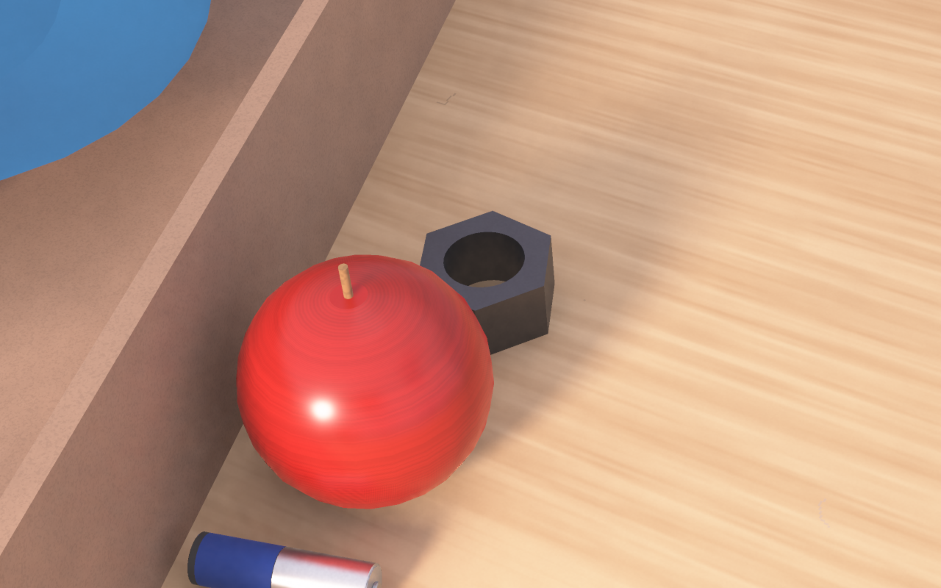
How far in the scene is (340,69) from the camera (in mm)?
532

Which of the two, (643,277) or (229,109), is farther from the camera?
(229,109)

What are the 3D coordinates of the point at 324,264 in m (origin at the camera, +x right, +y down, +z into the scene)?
(-0.039, -0.008, 0.451)

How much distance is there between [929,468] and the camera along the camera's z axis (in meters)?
0.457

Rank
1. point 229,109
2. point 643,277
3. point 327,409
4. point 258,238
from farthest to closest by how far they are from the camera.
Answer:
point 229,109, point 643,277, point 258,238, point 327,409

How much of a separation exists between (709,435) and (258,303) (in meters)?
0.136

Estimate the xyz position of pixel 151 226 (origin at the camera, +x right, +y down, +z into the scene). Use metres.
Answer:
(-0.106, -0.022, 0.557)

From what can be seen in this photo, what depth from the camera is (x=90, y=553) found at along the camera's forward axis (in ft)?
1.345

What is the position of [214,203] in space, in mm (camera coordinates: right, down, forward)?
(-69, -25, 453)

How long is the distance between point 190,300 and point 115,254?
0.364 feet

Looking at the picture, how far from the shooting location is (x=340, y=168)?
545 mm

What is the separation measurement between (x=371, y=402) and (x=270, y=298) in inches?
1.85

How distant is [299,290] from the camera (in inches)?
17.34

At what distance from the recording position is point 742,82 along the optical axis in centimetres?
58.9

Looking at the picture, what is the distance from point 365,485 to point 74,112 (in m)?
0.182

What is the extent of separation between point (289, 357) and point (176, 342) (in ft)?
0.112

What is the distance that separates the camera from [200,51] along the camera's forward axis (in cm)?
62.9

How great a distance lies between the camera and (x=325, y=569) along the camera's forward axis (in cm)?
43.4

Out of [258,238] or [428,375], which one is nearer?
[428,375]

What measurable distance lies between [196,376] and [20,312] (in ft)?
0.339

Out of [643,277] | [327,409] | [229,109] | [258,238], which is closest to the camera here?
[327,409]

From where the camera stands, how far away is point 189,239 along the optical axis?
0.441 meters
